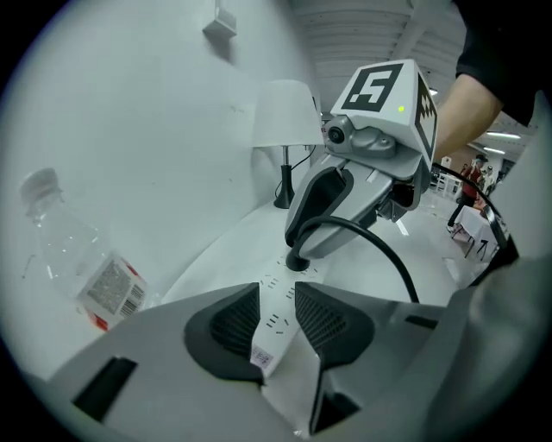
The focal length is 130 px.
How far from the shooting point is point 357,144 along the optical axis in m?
0.088

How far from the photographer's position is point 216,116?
0.236 metres

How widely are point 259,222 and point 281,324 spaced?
0.272 meters

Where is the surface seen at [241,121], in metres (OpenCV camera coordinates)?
(-0.098, -0.284, 0.310)

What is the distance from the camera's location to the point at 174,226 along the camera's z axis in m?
0.207

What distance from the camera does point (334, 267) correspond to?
21.7 cm

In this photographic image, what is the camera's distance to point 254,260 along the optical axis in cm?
24.3

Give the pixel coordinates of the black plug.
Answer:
(297, 258)

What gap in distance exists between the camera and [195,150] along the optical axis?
0.218m

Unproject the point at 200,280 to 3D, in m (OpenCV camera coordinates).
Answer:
(-0.138, 0.108, 0.204)

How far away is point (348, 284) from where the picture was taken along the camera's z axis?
0.183 meters

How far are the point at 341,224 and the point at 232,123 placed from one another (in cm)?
36.2

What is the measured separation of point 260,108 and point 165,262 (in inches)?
15.53

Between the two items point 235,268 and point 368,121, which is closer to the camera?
point 368,121

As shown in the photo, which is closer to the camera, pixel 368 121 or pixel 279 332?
pixel 368 121

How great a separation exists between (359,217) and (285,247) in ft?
0.549

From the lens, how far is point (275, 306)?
0.459ft

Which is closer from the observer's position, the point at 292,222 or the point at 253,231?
the point at 292,222
